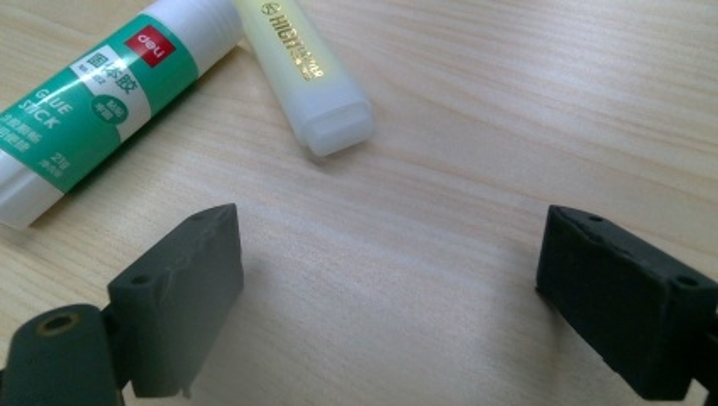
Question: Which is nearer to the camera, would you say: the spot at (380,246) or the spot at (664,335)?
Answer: The spot at (664,335) sits closer.

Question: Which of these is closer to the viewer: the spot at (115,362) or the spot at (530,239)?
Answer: It's the spot at (115,362).

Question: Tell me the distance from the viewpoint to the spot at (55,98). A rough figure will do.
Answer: I'd estimate 4 in.

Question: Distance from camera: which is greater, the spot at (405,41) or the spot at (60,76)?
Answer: The spot at (405,41) is further.

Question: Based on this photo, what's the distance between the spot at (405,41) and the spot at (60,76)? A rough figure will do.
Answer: About 5 in.

